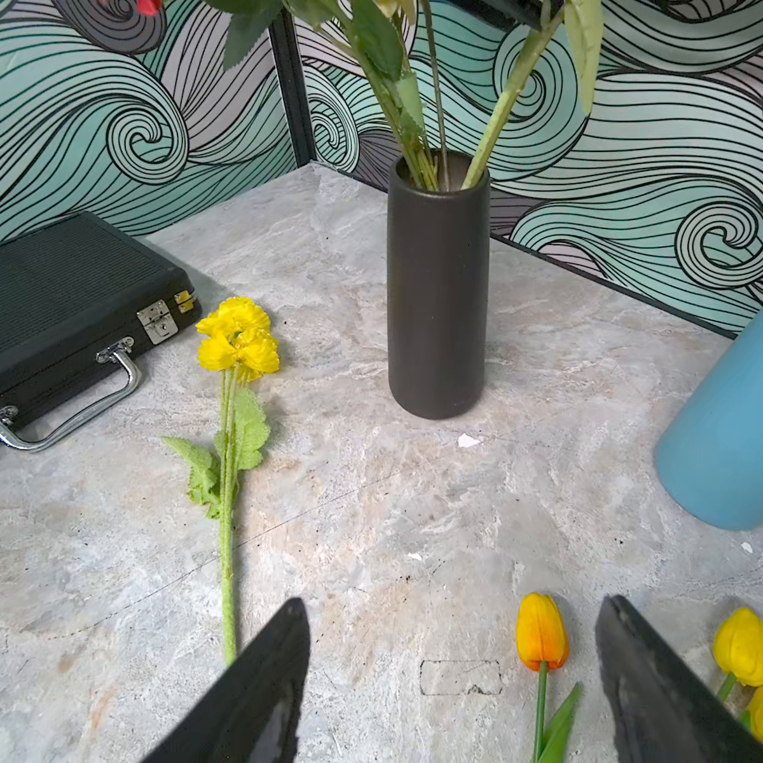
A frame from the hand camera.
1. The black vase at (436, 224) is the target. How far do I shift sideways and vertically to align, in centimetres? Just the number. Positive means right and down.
(-0.8, -4.4)
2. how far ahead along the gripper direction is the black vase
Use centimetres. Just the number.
24.7
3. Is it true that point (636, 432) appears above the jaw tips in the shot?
yes
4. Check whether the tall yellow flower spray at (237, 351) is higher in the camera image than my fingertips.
yes
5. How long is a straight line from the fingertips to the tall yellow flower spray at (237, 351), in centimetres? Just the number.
40.0
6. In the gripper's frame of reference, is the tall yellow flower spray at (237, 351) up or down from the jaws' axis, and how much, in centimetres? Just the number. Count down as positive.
8.1
